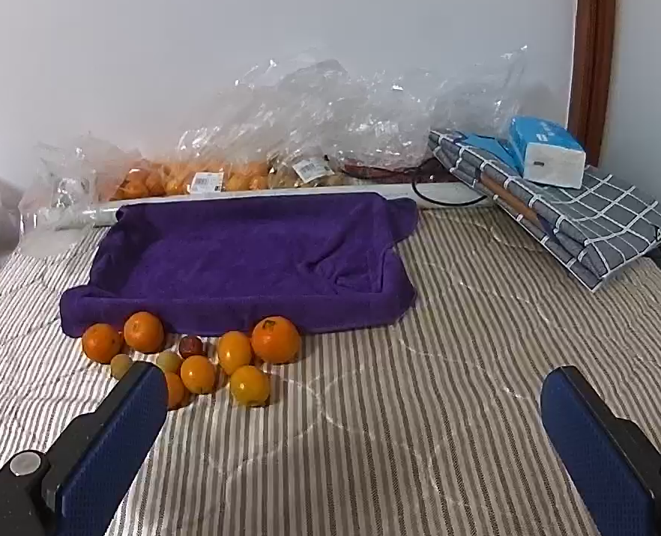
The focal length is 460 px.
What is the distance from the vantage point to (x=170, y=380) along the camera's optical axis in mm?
373

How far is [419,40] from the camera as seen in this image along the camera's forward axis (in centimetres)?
65.9

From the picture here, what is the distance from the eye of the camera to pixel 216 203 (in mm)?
595

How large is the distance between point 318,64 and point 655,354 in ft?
2.011

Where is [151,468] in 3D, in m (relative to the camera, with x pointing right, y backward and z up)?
(-0.143, -0.325, -0.161)

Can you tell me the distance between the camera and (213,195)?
622mm

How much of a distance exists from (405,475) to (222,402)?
0.165m

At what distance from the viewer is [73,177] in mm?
572

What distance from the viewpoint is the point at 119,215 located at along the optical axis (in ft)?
1.842

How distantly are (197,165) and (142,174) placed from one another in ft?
0.316

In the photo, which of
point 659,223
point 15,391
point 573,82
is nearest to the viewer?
point 15,391

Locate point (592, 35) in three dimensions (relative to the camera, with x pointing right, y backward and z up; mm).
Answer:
(438, -612, 386)

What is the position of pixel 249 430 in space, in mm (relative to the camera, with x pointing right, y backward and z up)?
(-66, -355, -132)

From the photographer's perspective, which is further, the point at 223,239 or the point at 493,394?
the point at 223,239

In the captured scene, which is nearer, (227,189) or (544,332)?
(544,332)

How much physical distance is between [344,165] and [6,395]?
0.561 m

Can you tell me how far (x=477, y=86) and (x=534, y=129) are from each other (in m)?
0.135

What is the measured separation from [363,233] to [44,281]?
1.412 feet

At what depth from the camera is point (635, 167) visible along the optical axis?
61.2 cm

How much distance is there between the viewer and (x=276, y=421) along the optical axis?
360 millimetres

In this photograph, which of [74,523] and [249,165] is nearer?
[74,523]

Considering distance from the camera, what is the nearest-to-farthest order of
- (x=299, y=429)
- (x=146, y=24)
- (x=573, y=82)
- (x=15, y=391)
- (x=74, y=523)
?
(x=74, y=523)
(x=299, y=429)
(x=15, y=391)
(x=146, y=24)
(x=573, y=82)

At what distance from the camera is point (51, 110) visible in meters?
0.675
